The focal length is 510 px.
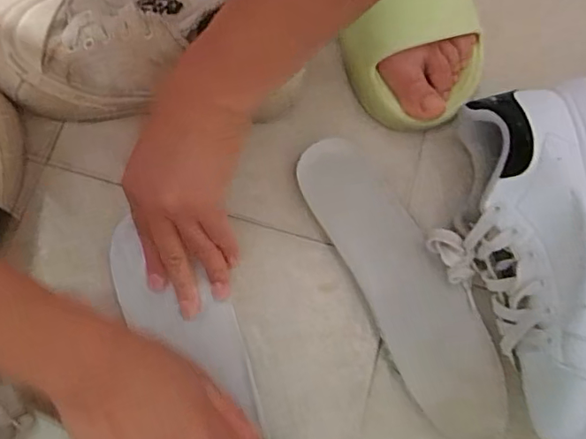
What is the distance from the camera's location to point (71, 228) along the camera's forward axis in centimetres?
40.0

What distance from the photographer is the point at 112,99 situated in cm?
37.7

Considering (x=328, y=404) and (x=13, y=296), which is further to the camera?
(x=328, y=404)

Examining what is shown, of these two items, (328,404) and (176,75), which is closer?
(176,75)

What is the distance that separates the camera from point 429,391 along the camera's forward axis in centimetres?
38.6

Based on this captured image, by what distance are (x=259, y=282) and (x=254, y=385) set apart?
0.249ft

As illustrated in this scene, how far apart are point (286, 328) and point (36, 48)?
0.29 meters

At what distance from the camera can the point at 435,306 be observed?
1.318ft

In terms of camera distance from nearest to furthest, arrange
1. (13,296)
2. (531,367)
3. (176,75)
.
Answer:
(13,296), (176,75), (531,367)

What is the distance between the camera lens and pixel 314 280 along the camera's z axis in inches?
16.06

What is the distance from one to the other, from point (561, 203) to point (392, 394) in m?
0.18

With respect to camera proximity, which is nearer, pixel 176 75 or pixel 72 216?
pixel 176 75

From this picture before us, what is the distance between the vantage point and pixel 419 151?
17.17 inches

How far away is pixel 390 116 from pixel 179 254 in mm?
204

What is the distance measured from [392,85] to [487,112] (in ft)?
0.25

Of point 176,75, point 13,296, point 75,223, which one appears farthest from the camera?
point 75,223

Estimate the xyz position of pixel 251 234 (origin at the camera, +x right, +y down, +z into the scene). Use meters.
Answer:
(-0.034, 0.012, 0.409)

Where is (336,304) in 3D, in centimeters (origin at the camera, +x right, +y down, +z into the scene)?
(3.3, 6.5, 40.4)

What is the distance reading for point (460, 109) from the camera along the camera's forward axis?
16.44 inches

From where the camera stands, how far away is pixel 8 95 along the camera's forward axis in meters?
0.40

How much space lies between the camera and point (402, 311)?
395 mm

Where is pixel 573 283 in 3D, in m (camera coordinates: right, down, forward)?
(0.176, 0.040, 0.338)

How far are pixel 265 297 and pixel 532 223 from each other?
0.20 m
